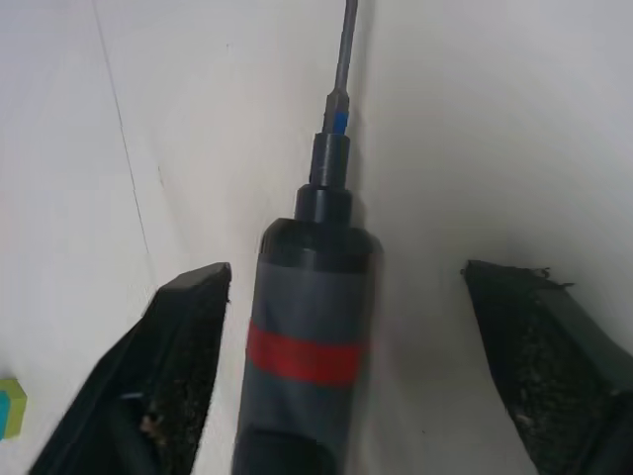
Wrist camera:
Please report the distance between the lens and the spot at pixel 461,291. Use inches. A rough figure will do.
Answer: About 4 in
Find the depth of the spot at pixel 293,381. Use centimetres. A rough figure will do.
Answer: About 9 cm
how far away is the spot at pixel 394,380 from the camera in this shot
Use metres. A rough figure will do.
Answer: About 0.11 m
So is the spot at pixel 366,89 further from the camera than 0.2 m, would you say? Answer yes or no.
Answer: No
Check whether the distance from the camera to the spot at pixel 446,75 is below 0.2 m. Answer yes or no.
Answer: Yes
